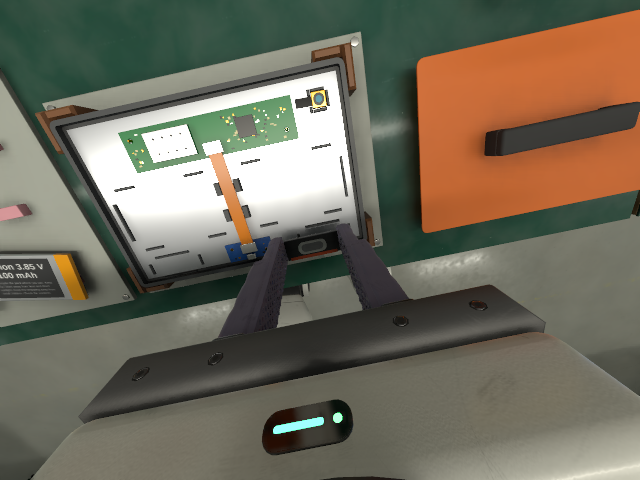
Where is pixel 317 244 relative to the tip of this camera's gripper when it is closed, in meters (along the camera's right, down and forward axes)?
(0.005, 0.002, -0.002)

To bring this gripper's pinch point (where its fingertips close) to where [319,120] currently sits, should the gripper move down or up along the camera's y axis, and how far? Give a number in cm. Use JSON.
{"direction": "up", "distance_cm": 10.8}

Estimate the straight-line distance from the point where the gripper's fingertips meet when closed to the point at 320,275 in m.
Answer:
0.10

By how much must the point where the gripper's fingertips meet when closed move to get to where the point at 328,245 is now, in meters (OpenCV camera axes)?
(0.015, 0.003, -0.001)

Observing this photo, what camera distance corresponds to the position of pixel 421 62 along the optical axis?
19.2 centimetres

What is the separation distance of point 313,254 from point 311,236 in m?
0.02

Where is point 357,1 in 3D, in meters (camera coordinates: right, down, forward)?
(0.033, -0.207, 0.196)

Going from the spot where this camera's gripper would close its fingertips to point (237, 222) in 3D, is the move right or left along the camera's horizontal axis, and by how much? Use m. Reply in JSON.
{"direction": "left", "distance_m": 0.074}

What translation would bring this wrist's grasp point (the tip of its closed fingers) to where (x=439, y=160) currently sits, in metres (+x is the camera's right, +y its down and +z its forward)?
(0.126, -0.081, 0.014)

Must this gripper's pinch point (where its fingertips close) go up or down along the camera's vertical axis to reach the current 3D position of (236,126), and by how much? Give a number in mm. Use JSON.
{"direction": "up", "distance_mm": 100}

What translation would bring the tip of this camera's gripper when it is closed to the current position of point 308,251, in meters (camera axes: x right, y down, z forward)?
(-0.003, 0.008, 0.000)

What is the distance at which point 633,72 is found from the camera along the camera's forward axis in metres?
0.20

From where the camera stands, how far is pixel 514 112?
0.21 metres

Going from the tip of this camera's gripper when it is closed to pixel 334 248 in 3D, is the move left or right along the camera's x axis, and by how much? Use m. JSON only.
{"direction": "right", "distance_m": 0.021}

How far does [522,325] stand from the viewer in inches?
2.34

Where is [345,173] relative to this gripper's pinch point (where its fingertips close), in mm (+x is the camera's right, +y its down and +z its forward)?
(32, -66, 7)

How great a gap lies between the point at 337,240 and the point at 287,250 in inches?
1.84

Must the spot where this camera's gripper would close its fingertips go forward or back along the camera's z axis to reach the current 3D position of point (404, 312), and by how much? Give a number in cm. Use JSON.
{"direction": "back", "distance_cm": 13.6}

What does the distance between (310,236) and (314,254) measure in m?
0.02

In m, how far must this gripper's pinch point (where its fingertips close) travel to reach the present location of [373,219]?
0.09
